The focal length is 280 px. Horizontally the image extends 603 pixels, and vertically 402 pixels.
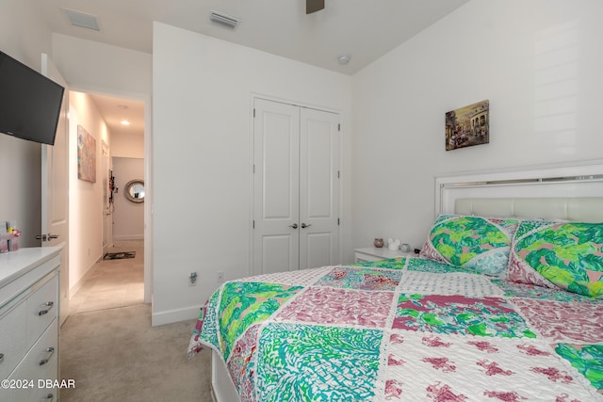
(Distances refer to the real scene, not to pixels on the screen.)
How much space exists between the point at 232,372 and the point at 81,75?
11.4 feet

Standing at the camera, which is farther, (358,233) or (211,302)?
(358,233)

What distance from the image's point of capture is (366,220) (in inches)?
140

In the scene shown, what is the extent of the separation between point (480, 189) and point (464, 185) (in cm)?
13

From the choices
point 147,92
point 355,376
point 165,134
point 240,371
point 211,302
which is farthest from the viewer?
point 147,92

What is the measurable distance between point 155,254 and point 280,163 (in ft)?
5.42

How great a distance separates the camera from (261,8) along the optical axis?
2.55 metres

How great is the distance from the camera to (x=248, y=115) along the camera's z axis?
3.19 m

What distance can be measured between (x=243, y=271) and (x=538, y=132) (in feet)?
9.47

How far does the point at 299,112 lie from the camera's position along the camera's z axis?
11.5 ft

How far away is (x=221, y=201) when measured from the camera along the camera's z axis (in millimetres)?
3047

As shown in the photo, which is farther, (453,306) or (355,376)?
(453,306)

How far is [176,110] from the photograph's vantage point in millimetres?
2816

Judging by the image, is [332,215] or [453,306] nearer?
[453,306]

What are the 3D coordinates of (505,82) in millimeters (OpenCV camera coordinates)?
(1552, -903, 2137)

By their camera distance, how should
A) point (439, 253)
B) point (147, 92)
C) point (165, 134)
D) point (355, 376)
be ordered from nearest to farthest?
point (355, 376) < point (439, 253) < point (165, 134) < point (147, 92)

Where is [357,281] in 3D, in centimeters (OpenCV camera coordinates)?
(32, 46, 161)

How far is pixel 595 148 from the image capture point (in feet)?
5.53

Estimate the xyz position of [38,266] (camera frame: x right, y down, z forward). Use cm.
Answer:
(-126, 32, 135)

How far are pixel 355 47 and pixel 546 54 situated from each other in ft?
5.86

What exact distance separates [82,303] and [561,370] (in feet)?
13.7

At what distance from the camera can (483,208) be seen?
221 cm

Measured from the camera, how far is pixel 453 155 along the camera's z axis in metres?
2.53
